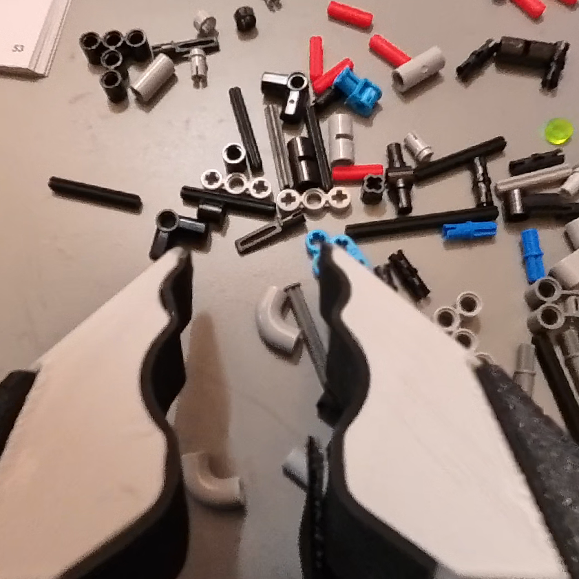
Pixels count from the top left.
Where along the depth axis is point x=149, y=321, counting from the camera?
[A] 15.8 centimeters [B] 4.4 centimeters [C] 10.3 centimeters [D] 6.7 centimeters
[C] 10.3 centimeters
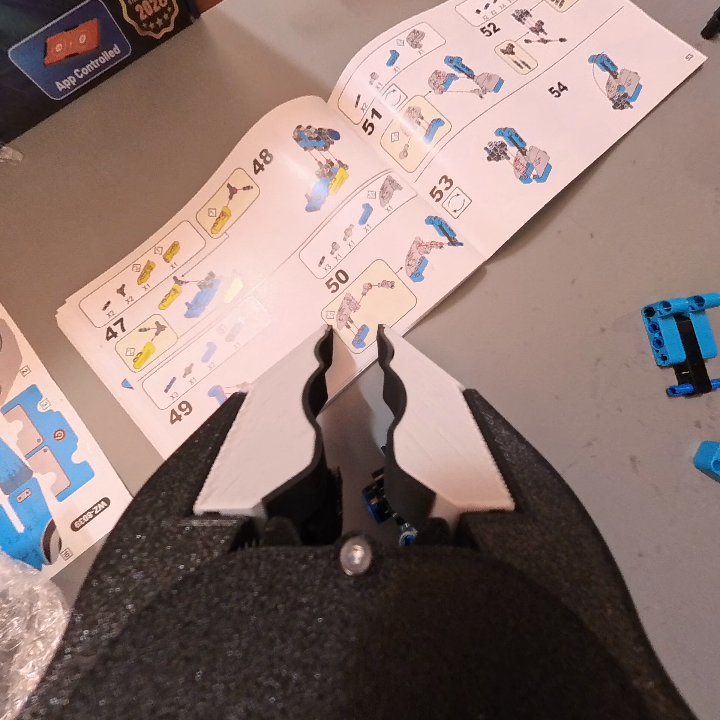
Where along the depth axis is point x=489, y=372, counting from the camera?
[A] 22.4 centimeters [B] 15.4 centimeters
[B] 15.4 centimeters
